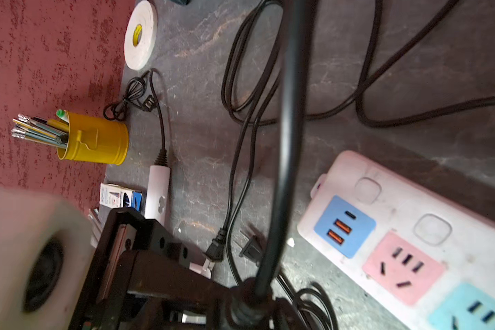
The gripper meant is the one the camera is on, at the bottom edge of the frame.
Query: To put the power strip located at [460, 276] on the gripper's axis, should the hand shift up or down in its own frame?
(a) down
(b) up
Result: a
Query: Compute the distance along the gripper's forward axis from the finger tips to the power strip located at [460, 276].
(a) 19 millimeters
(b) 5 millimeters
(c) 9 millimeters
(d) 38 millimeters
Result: d
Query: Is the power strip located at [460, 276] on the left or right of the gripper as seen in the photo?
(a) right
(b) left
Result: a
